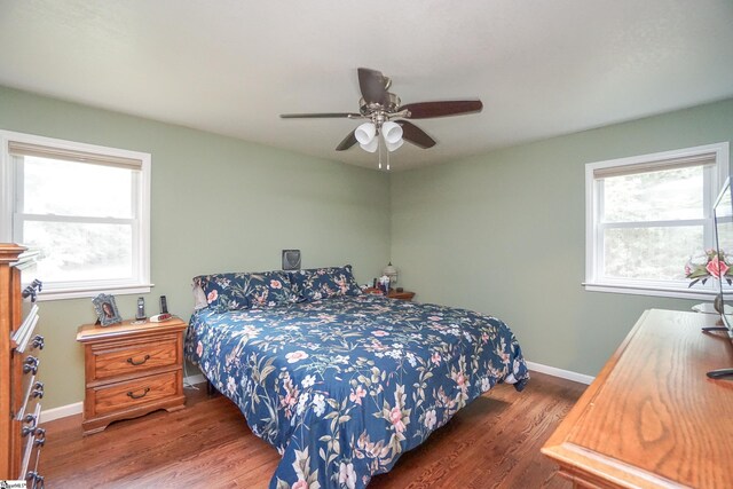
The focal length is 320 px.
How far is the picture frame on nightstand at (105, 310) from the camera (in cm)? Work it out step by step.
Endpoints: (101, 293), (109, 325)
Physical size ~ 26.1 cm
Apparent size = sqrt((109 - 101)**2 + (325 - 293)**2) = 33 px
Distance = focal length * physical size / apparent size = 320 * 26.1 / 33 = 253.1 cm
